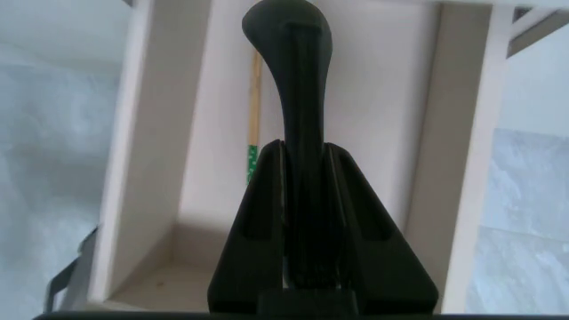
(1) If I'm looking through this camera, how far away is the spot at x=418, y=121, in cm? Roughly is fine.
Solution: About 40 cm.
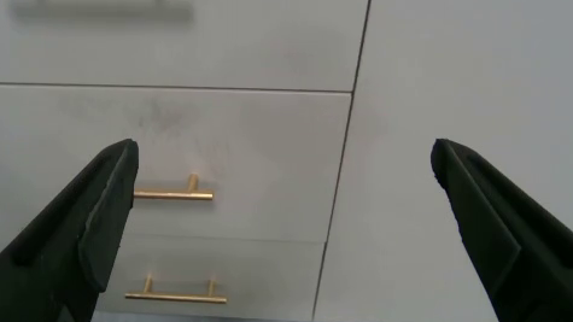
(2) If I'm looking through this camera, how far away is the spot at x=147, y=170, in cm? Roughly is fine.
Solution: About 39 cm.
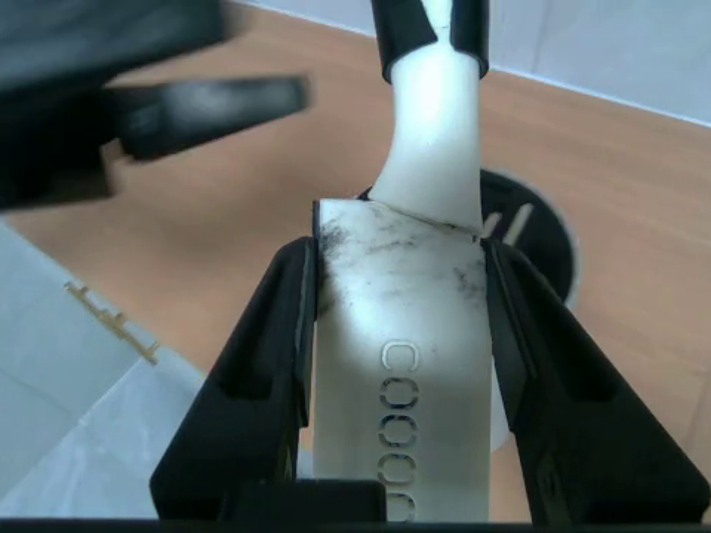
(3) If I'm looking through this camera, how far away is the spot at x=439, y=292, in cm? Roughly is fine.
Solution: About 13 cm.
